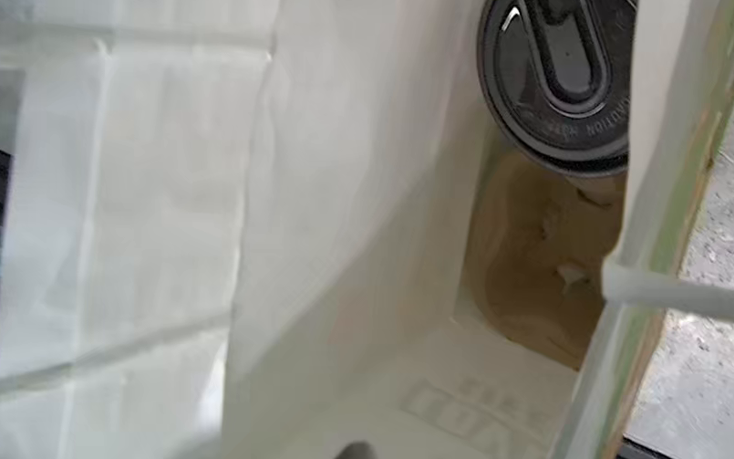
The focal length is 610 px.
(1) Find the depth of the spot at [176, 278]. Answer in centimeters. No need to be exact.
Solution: 19
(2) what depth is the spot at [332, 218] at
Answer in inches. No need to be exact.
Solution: 9
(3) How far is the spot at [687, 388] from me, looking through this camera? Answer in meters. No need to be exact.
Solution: 0.34
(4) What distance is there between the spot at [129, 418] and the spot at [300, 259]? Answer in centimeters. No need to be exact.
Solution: 6
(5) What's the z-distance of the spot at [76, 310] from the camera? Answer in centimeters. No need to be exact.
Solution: 17
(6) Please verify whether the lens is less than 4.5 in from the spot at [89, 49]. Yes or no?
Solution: No.
